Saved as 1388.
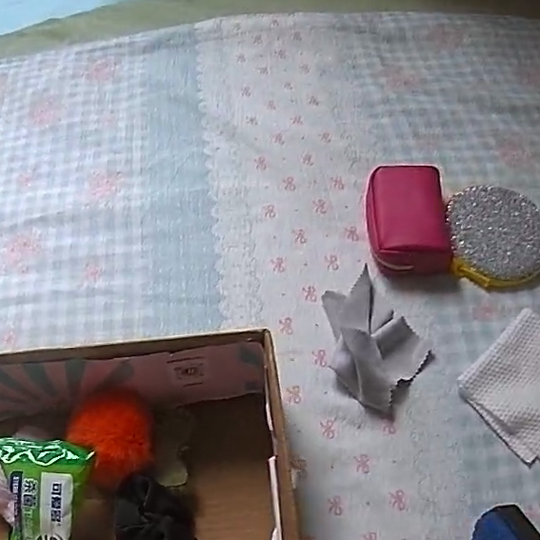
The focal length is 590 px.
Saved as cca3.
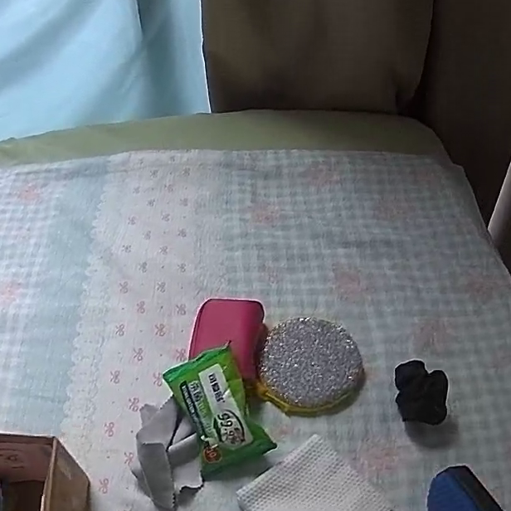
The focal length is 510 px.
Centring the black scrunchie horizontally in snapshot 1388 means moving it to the right.
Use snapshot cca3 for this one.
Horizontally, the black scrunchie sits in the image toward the right.
